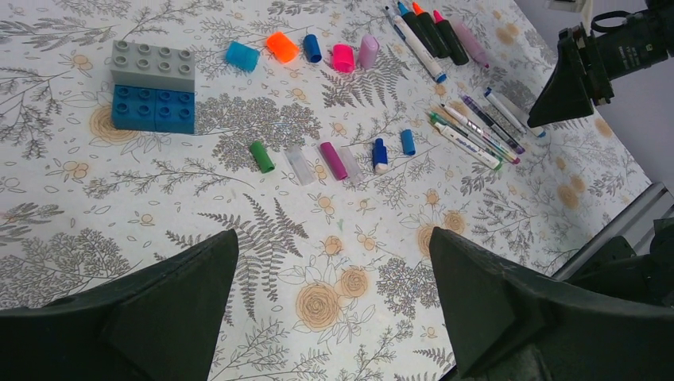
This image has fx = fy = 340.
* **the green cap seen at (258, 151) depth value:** 328 mm
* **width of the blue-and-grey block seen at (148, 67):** 37 mm
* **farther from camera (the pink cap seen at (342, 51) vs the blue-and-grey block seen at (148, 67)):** The pink cap
